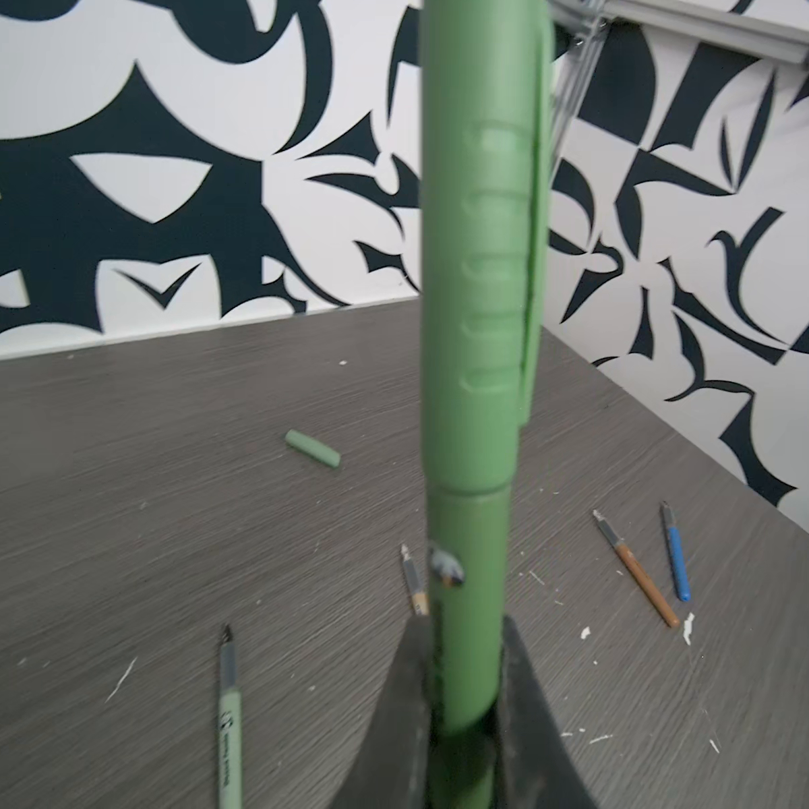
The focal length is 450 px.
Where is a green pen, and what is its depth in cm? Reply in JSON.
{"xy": [487, 40], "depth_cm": 4.5}
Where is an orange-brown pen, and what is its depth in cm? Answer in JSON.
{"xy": [617, 543], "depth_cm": 46.7}
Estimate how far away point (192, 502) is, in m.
0.377
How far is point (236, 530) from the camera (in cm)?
36.9
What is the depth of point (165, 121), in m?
0.445
